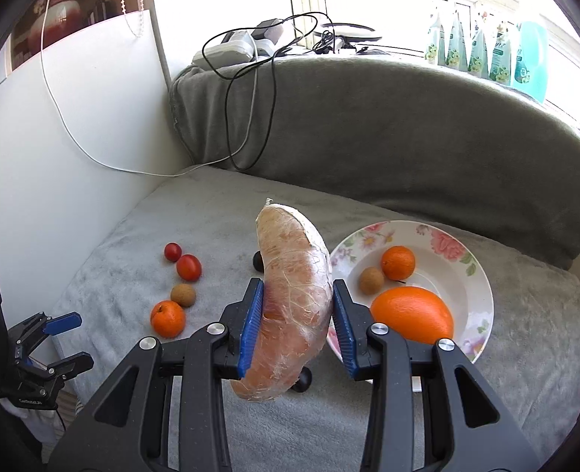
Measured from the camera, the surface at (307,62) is 22.9 cm away.
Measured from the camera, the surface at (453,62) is 34.1 cm away.
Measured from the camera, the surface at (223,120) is 35.5 cm away.
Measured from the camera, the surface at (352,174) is 31.8 cm away.
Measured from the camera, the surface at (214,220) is 32.6 cm away.
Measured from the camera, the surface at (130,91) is 28.9 cm away.
